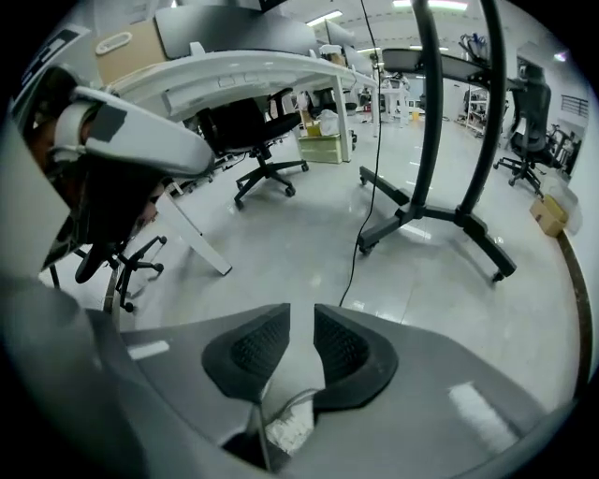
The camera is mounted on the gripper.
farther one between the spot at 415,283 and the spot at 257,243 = The spot at 257,243
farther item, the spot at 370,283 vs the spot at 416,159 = The spot at 416,159
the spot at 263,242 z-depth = 64.5 centimeters
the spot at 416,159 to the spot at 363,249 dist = 119.2 centimeters
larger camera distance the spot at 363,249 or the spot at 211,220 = The spot at 211,220
